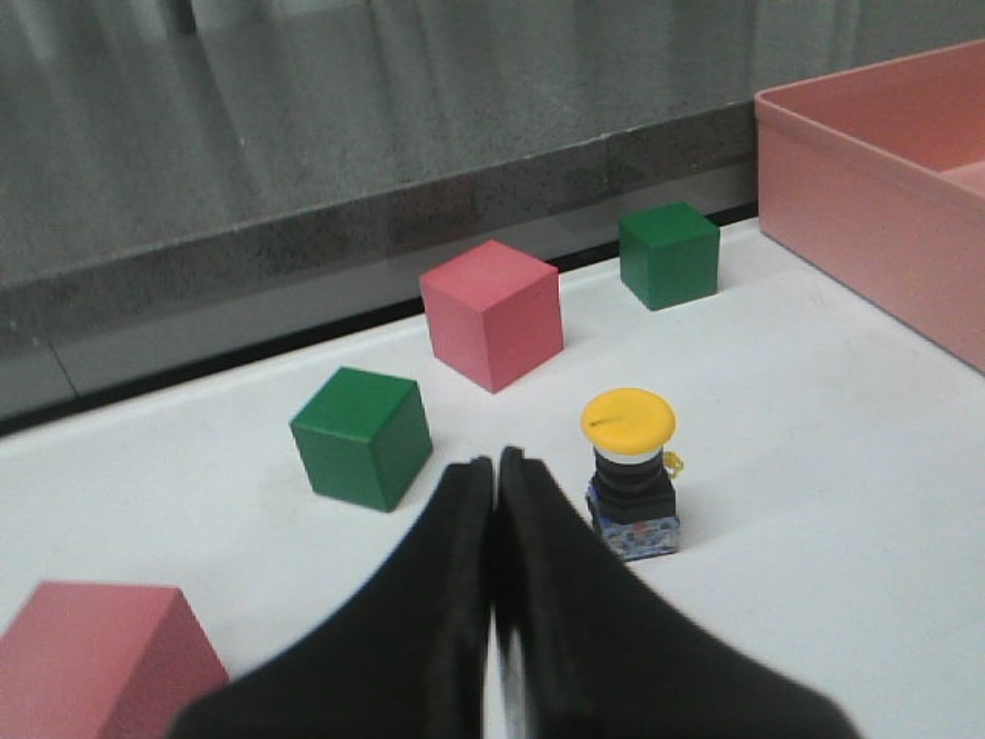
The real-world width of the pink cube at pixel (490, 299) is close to 9.0 cm.
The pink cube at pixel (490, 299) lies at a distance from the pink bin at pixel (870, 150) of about 22.7 cm.
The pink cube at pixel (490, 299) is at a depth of 42.5 cm.
